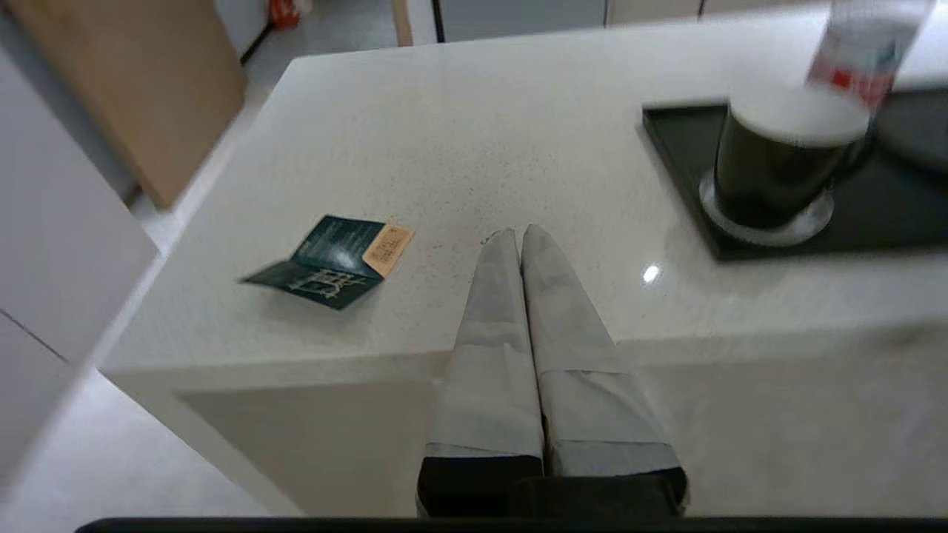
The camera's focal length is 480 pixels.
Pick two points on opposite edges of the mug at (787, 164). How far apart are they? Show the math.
True size: about 11.0 cm
Opposite edges: (776, 225), (802, 86)
Apparent size = sqrt((802 - 776)^2 + (225 - 86)^2) = 141 px
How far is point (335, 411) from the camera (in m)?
0.441
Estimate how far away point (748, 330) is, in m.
0.343
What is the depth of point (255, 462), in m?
0.506
